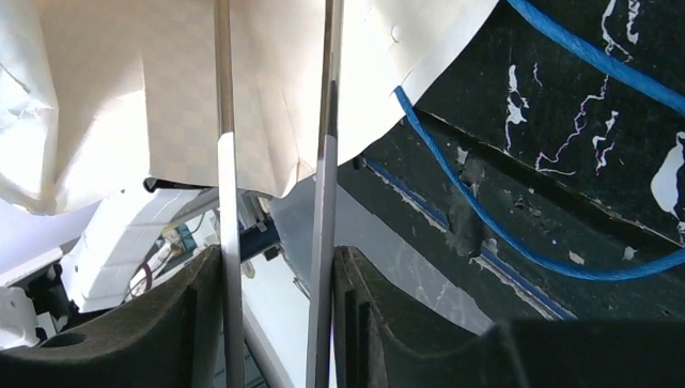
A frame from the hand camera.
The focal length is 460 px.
Where along the depth axis is the point at (650,223), counting from the camera? [centimetres] Answer in a sentence. -> Its depth is about 17.2 cm.
the depth at the point at (531,125)? [centimetres] Answer in a sentence. -> It's roughly 19.9 cm from the lens.
Of the point at (11,265) and the point at (657,301), which sits deeper in the scene? Answer in a sentence. -> The point at (11,265) is further away.
What is the true 3D distance from the point at (148,37) to the point at (11,265)? [centimetres] Tell me briefly. -> Somewhere around 64.9 cm.
Tell me how far into the scene the point at (109,83) sits, measured from the camera. [centimetres] Answer in a sentence. -> The point at (109,83) sits about 24.3 cm away.
What's the z-distance of the point at (466,53) from the camera? [centimetres] Answer in a sentence. -> That's 21.3 cm.
Estimate depth: the point at (148,37). [centimetres] Answer in a sentence. -> The point at (148,37) sits about 25.9 cm away.
